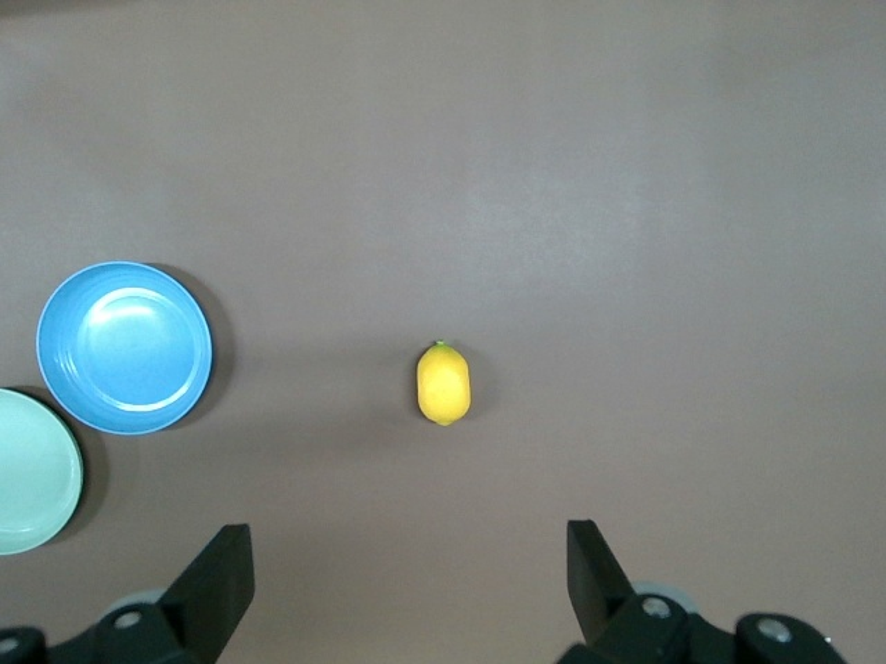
Query: Does the yellow lemon seen at (445,383) measure less than 3.3 cm from side to side? Answer in JSON.
Result: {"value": false}
Query: how wide the blue plate seen at (125,345) is? I need it in cm. Answer in JSON.
Result: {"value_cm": 19.5}
Query: How long would the yellow lemon seen at (445,383) be if I held it up to a ruler? I need it in cm. Answer in JSON.
Result: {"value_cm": 9.0}
